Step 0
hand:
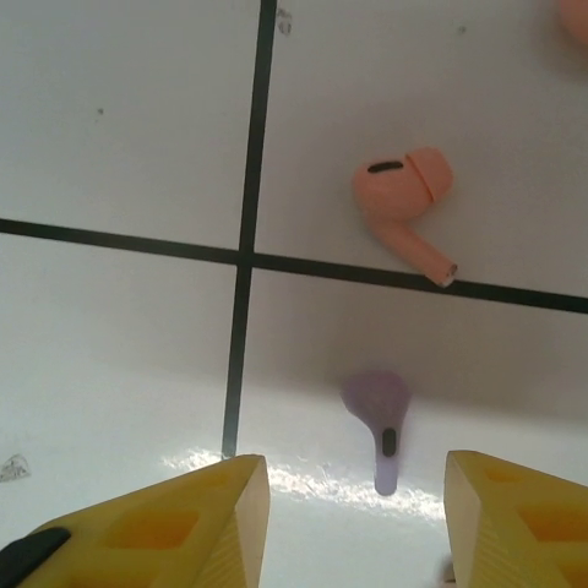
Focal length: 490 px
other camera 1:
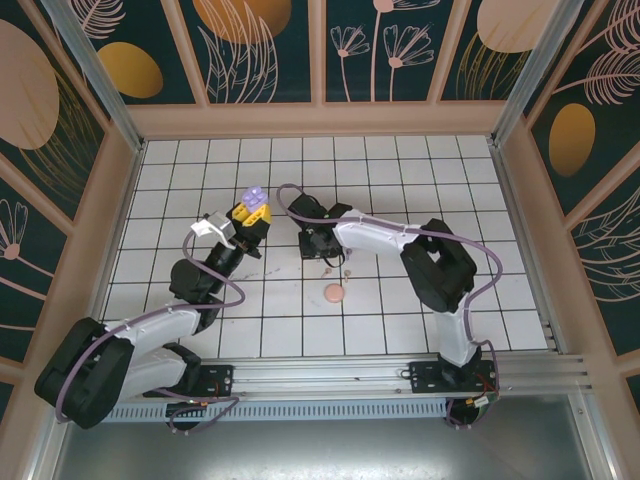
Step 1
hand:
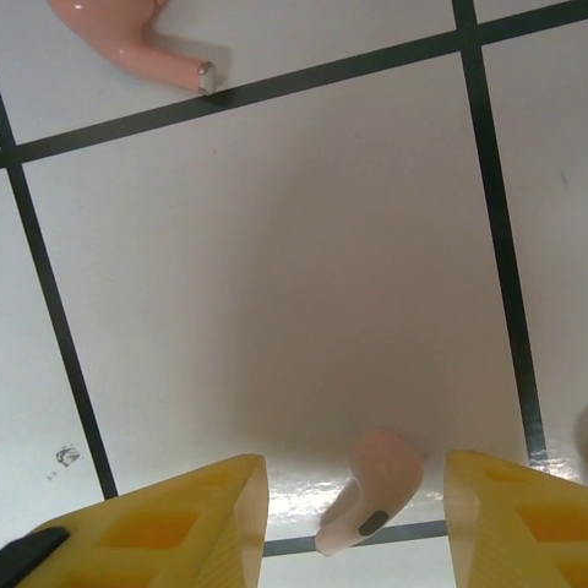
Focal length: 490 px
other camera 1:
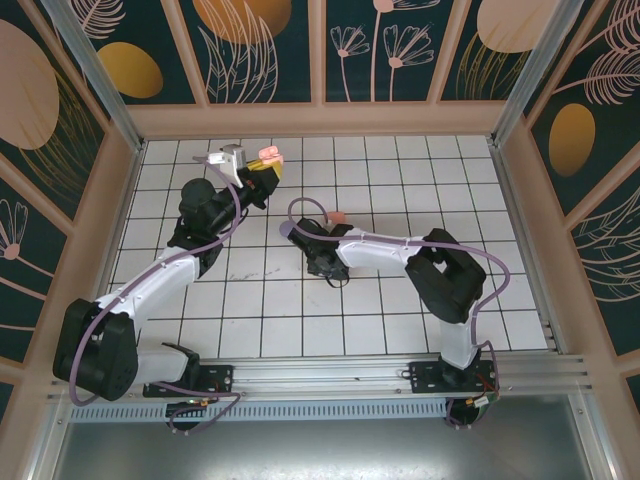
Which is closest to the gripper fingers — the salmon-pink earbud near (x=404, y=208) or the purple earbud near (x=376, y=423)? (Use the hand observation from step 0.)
the purple earbud
